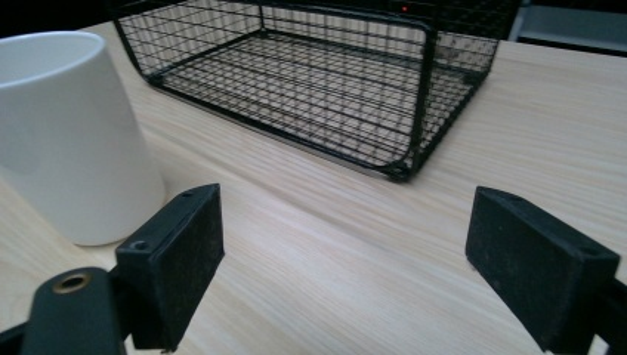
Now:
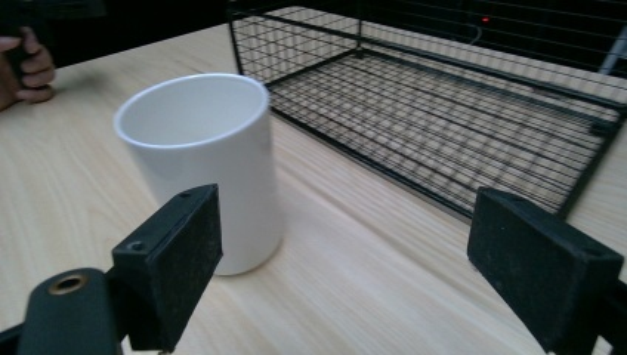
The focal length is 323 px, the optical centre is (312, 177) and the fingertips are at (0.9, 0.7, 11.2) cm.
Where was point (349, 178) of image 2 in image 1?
[241, 142]
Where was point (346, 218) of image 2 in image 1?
[234, 178]
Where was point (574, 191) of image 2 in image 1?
[442, 129]
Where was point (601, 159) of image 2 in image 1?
[468, 101]
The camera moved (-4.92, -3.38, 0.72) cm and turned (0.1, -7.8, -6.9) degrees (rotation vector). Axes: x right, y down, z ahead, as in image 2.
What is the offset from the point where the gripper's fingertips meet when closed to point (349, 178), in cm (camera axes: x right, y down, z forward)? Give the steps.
In image 1: (241, 142)
Lens distortion: small
Corrected for the turn = (241, 142) rotated by (-0.1, 7.8, 6.9) degrees = (290, 138)
Shift in x = 290 - 349 = -59 px
Pixels from centre = 290 - 312 = -22 px
Depth = (focal length · move right - pixels from centre · move ahead) / shift = (323 · (-4.92) - (-22) · 0.72) / (-59) = (-1589.16 - (-15.84)) / (-59) = -1573.32 / (-59) = 26.7 cm
Right of the camera = (x - centre x) · depth / focal length = (349 - 312) · 26.7 / 323 = 3.1 cm
Down from the camera = (y - centre y) · depth / focal length = (178 - 177) · 26.7 / 323 = 0.1 cm
From the fingertips = (right, down, depth) - fingertips = (3.1, 0.1, 26.7) - (0.9, 0.7, 11.2) = (2.2, -0.6, 15.5) cm
Between the fingers? no
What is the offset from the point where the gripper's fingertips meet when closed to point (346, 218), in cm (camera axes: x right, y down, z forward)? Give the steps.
In image 1: (234, 178)
Lens distortion: small
Corrected for the turn = (234, 178) rotated by (-0.1, 7.8, 6.9) degrees = (280, 172)
Shift in x = 280 - 346 = -66 px
Pixels from centre = 280 - 312 = -32 px
Depth = (focal length · move right - pixels from centre · move ahead) / shift = (323 · (-4.92) - (-32) · 0.72) / (-66) = (-1589.16 - (-23.04)) / (-66) = -1566.12 / (-66) = 23.7 cm
Right of the camera = (x - centre x) · depth / focal length = (346 - 312) · 23.7 / 323 = 2.5 cm
Down from the camera = (y - centre y) · depth / focal length = (218 - 177) · 23.7 / 323 = 3.0 cm
From the fingertips = (right, down, depth) - fingertips = (2.5, 3.0, 23.7) - (0.9, 0.7, 11.2) = (1.6, 2.3, 12.5) cm
Between the fingers? no
